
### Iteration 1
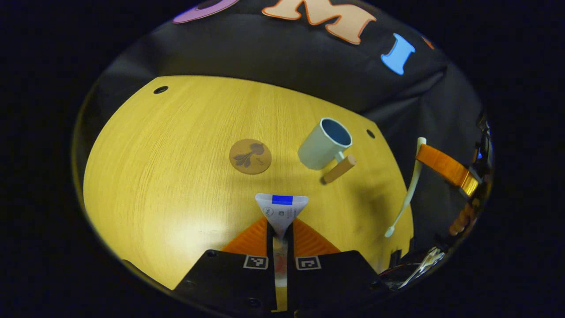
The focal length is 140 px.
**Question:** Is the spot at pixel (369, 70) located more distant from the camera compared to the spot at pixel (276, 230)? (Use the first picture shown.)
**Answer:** yes


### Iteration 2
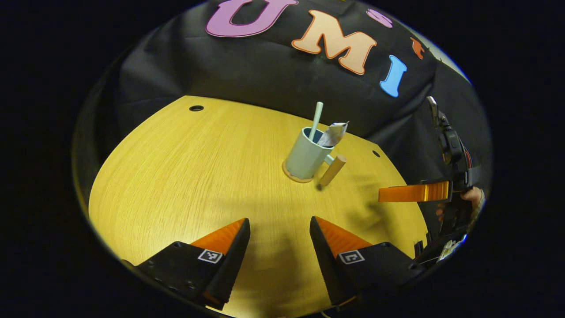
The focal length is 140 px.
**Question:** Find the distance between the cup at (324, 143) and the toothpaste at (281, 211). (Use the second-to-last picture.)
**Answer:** 13.9 centimeters

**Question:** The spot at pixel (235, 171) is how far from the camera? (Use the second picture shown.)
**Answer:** 27.1 centimeters

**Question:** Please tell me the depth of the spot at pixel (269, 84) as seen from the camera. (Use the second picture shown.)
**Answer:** 48.1 centimeters

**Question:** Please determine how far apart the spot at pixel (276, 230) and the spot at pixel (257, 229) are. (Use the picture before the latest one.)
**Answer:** 1.7 centimeters

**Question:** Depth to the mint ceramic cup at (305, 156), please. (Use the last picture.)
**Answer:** 27.7 centimeters

